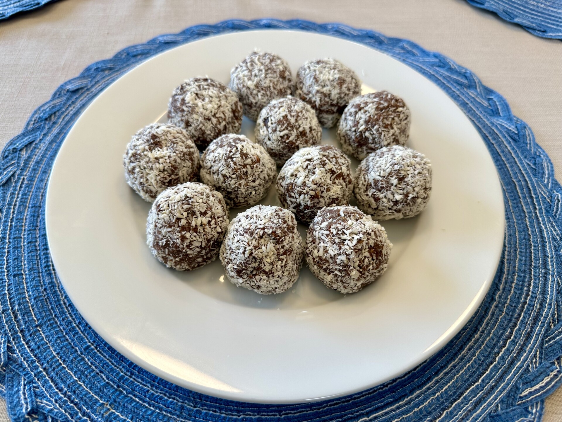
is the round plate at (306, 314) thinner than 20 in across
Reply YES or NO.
YES
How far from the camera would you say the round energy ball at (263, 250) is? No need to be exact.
about 11 in
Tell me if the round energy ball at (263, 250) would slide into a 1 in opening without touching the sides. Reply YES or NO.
NO
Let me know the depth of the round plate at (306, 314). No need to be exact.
about 12 in
